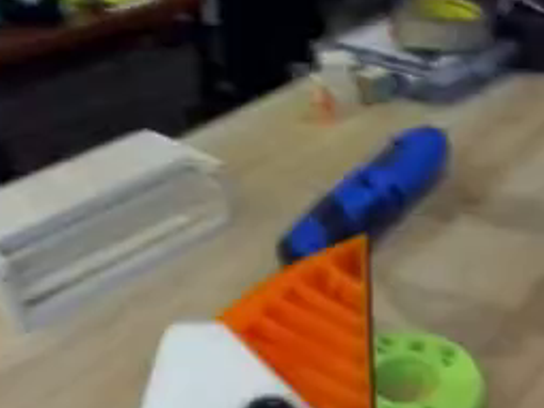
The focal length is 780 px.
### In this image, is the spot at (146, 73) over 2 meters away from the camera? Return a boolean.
true

